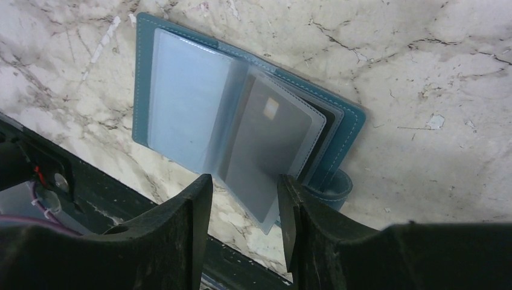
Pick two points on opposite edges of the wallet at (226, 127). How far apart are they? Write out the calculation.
Physical size ≈ 16.8 cm
Edges: (135, 83), (351, 188)
Size in the image = sqrt((351 - 135)^2 + (188 - 83)^2) = 240 px
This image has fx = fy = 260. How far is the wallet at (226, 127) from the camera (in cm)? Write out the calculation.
Depth = focal length * physical size / size in the image = 260 * 16.8 / 240 = 18.2 cm
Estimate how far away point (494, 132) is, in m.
0.12
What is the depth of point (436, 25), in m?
0.11
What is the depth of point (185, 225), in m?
0.09
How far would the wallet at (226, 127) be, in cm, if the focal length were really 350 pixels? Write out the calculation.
Depth = focal length * physical size / size in the image = 350 * 16.8 / 240 = 24.5 cm
